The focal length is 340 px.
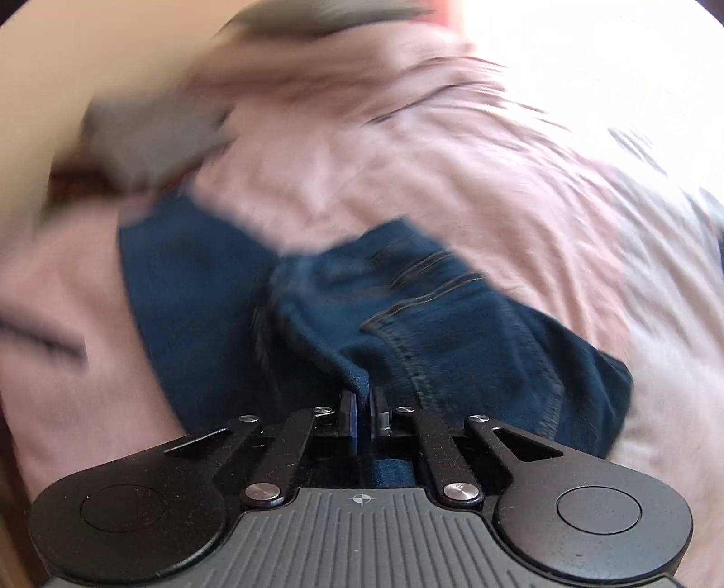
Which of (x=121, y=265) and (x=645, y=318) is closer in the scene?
(x=645, y=318)

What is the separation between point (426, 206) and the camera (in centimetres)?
41.5

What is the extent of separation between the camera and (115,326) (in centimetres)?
31.3

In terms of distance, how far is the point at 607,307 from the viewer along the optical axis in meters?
0.298

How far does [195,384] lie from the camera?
26.0cm

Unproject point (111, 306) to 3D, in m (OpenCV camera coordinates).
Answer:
(-0.303, -0.008, 0.330)

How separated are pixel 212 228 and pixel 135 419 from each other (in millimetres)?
258

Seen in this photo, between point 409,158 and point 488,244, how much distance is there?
8.27 inches

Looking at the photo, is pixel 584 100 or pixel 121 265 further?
pixel 584 100

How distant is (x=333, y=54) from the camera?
539mm

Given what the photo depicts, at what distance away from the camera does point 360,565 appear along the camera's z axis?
0.041 metres

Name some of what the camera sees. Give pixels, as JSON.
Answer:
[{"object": "jeans", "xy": [407, 326]}]

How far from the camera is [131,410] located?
9.99 inches

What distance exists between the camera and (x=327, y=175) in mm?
492

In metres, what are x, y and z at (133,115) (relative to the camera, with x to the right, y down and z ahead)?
(-0.523, -0.456, 0.544)

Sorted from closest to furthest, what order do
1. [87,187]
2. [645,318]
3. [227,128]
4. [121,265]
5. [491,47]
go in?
[645,318]
[121,265]
[87,187]
[227,128]
[491,47]

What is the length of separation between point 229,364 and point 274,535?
9.43 inches

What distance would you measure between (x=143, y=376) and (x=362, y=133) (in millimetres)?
544
